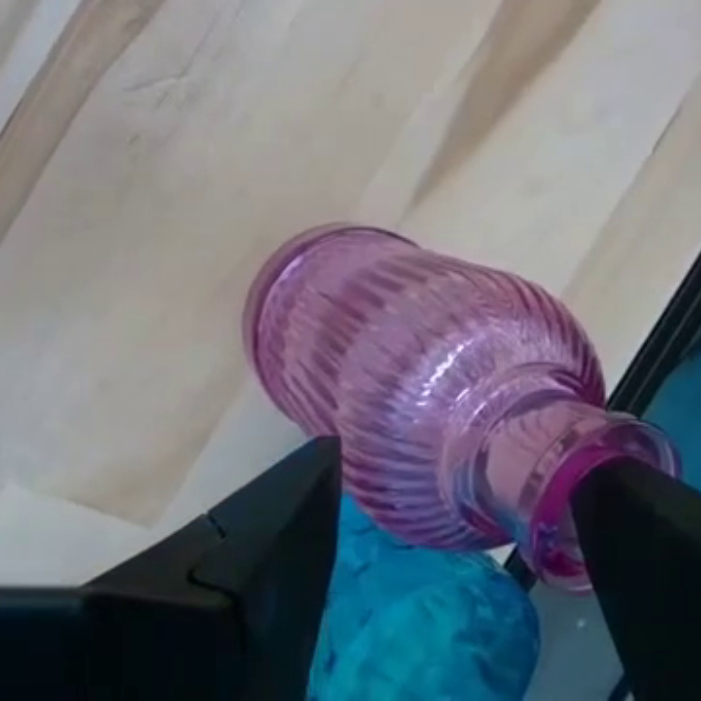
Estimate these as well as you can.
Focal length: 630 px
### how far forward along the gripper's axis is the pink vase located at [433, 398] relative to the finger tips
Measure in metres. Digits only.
0.010

